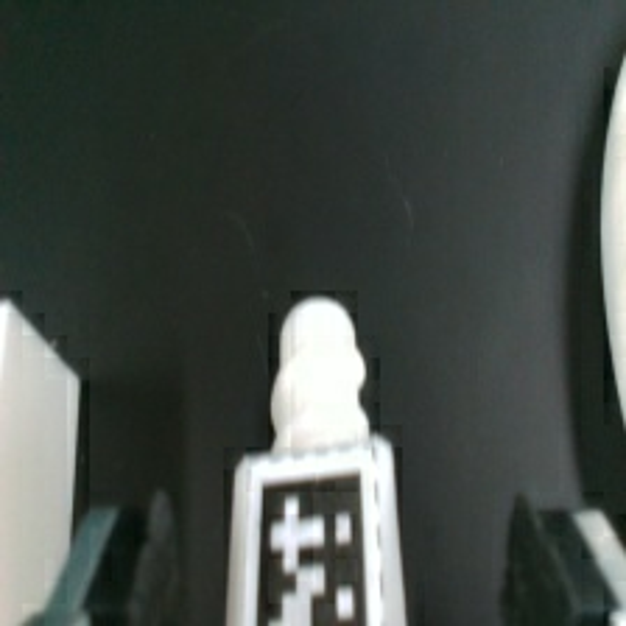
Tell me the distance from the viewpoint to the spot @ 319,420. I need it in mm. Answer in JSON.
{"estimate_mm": 94}

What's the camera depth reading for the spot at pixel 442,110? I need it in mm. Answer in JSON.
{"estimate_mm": 146}

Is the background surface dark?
Yes, the background surface is dark.

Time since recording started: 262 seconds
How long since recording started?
262 seconds

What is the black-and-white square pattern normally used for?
Visual tracking by a camera

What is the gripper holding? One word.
Nothing

